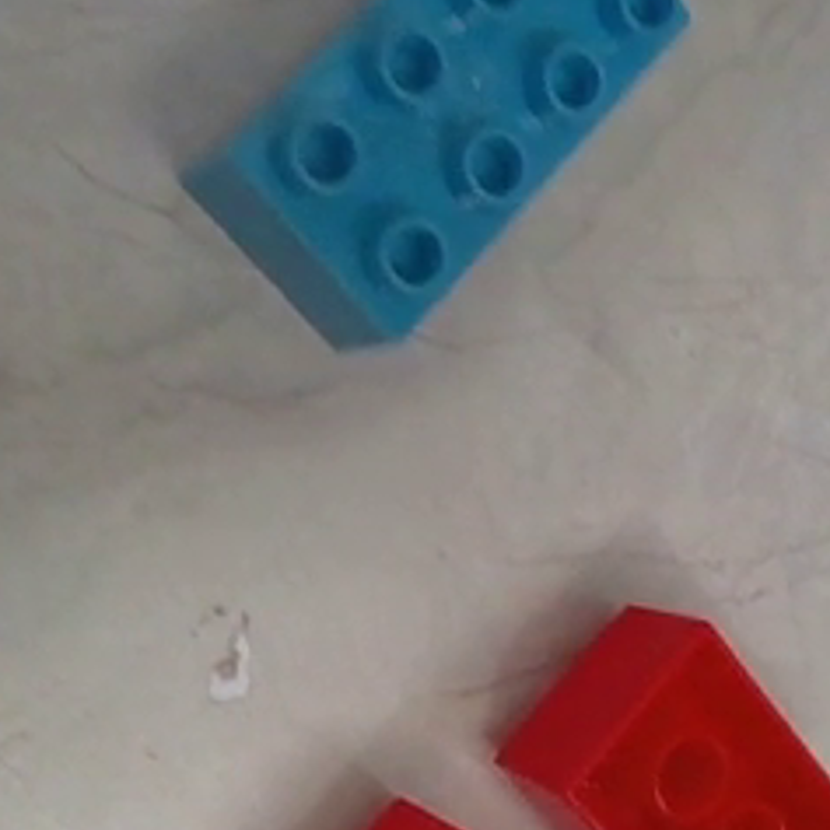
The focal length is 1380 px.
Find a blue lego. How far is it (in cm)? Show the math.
Pixel: (450, 85)
Endpoints: (367, 8), (539, 187)
Size in the image = √((539 − 367)² + (187 − 8)²) = 248 px
Physical size ≈ 3.0 cm
Distance from the camera = focal length × physical size / size in the image = 1380 × 3.0 / 248 = 16.7 cm
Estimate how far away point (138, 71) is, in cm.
17.3
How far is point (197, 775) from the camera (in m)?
0.183
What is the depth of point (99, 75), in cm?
17.1
